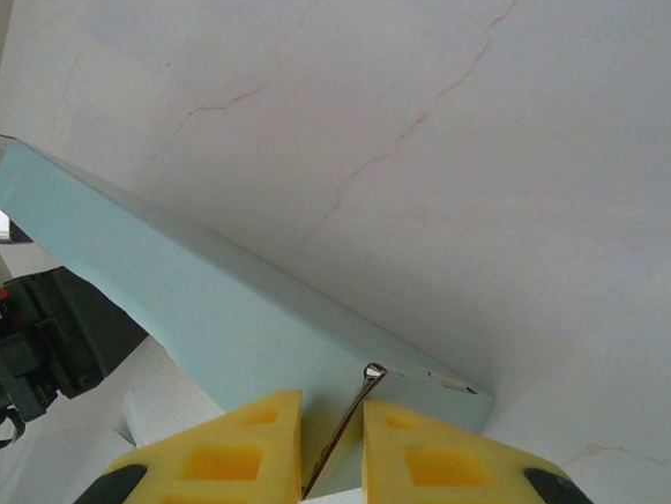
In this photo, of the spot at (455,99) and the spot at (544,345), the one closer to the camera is the spot at (544,345).
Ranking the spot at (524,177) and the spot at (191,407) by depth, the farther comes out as the spot at (191,407).
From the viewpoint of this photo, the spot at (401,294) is 22.7 centimetres away.
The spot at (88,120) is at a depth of 42.5 centimetres.
